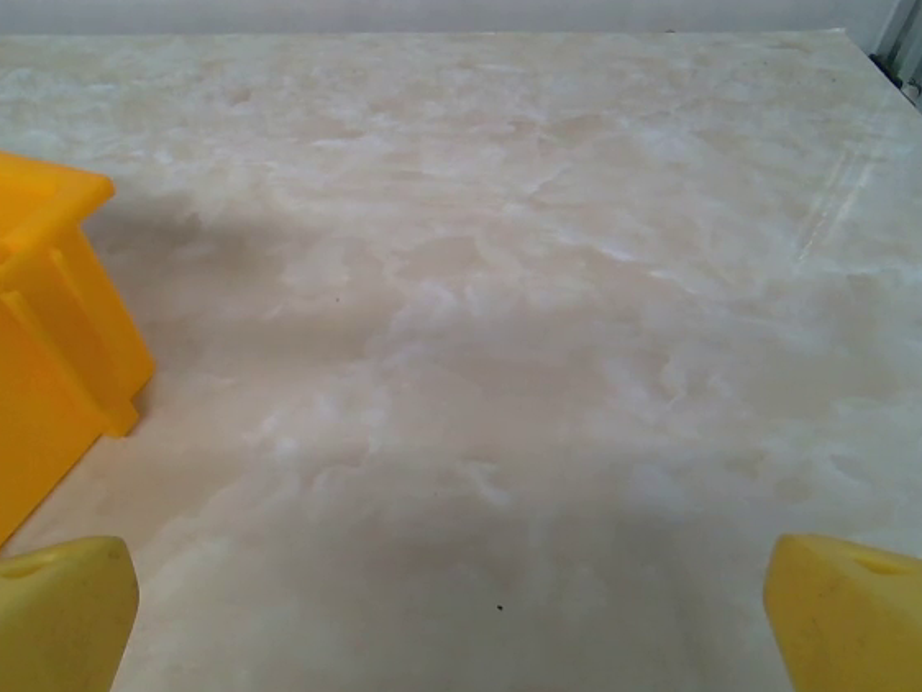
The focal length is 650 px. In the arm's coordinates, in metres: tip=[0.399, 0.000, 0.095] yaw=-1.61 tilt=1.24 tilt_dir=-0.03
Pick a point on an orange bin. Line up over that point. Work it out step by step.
Orange bin: at (38, 359)
Spot straight below the gripper: below the picture
Error right in the picture ≈ -0.108 m
Error up in the picture ≈ 0.070 m
Picture right, in the arm's axes = (cos(yaw), sin(yaw)) = (cos(-1.61), sin(-1.61)) = (-0.039, -0.999)
Picture up, in the arm's axes = (-sin(yaw), cos(yaw)) = (0.999, -0.039)
Move = error right × picture right + error up × picture up = -0.108 × (-0.039, -0.999) + 0.070 × (0.999, -0.039) = (0.074, 0.105) m
Goal = tip + move = (0.399, 0.000) + (0.074, 0.105) = (0.473, 0.105) m
Length of the move = √(0.074² + 0.105²) = 0.128 m
Lined up before moving (within 0.02 m)? 0.128 ≥ 0.02, so no
